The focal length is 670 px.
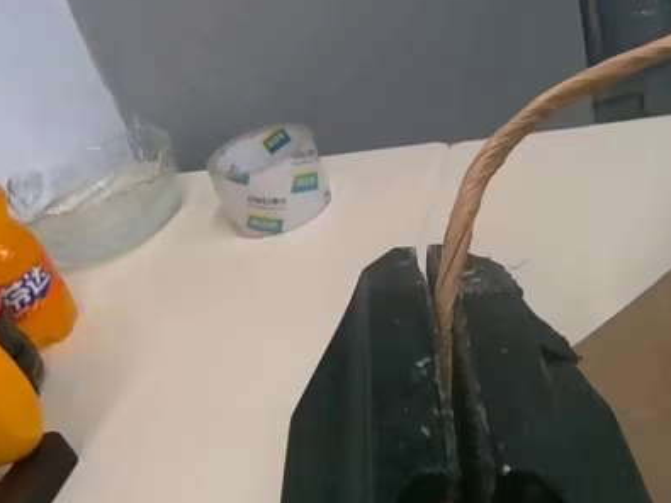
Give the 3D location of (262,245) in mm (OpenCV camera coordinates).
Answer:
(-58, -5, 541)

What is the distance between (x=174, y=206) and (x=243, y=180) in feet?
0.42

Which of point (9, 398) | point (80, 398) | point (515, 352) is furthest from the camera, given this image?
point (80, 398)

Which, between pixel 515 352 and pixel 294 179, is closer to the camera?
pixel 515 352

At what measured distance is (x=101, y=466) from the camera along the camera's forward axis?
0.39 meters

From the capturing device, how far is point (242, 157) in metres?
0.57

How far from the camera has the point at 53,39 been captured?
71.0 centimetres

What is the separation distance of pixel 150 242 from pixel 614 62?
21.97 inches

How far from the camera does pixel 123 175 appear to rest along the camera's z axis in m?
0.65

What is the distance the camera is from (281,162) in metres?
0.53

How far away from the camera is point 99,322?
518mm

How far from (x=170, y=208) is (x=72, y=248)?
0.09m

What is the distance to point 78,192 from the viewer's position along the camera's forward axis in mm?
654

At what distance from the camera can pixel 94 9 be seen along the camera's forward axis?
73.0 cm

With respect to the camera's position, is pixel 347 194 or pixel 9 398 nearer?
pixel 9 398

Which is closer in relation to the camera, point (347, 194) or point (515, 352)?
point (515, 352)

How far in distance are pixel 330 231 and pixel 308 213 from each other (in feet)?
0.10

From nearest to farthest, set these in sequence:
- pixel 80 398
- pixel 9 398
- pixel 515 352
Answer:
pixel 515 352
pixel 9 398
pixel 80 398

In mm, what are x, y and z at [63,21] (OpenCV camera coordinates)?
(-295, -251, 726)

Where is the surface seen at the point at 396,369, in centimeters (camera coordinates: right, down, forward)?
(0.6, 1.1, 6.5)

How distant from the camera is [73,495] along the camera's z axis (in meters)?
0.38
